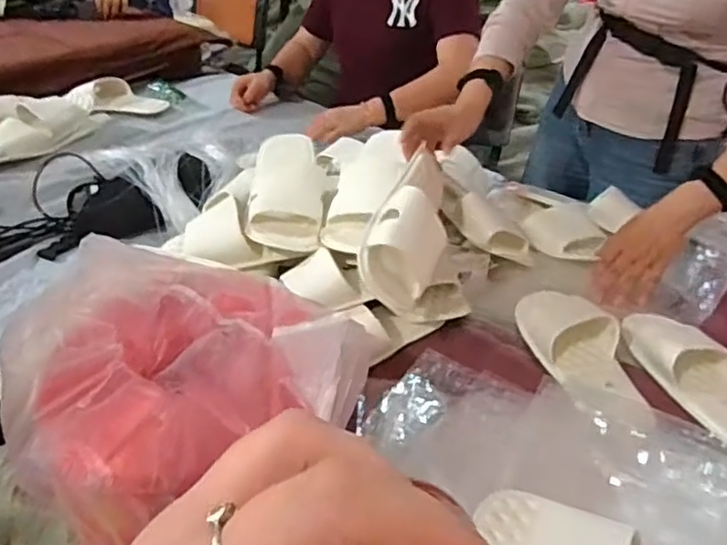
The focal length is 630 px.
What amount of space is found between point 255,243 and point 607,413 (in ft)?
1.633

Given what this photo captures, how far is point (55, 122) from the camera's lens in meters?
1.324

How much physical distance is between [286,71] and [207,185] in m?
0.654

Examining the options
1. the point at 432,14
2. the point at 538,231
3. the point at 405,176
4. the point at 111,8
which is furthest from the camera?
the point at 111,8

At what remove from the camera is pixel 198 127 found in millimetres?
1399

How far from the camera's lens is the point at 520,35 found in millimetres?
1038

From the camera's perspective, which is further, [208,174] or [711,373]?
[208,174]

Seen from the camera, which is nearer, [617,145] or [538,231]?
[538,231]

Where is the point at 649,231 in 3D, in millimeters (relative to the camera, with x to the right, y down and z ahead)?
(409, -59, 912)

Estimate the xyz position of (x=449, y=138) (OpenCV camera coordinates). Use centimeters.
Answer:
(12.8, -20.0, 92.9)

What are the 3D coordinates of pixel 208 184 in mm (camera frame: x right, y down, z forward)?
(-288, -163, 1138)

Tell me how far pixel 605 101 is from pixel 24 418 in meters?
1.054

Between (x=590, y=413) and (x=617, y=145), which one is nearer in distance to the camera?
(x=590, y=413)

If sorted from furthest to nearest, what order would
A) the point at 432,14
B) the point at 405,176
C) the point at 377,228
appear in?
the point at 432,14 → the point at 405,176 → the point at 377,228

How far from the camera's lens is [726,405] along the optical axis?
2.538 feet

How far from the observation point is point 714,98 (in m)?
1.075

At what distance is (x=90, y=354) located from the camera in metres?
0.560

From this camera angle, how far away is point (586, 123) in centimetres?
120.3

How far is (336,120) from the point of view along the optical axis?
138.1 cm

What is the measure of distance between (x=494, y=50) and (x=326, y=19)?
2.550 feet

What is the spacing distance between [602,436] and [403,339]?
0.273 meters

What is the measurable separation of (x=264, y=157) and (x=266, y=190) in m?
0.110

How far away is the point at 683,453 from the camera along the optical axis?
63.5cm
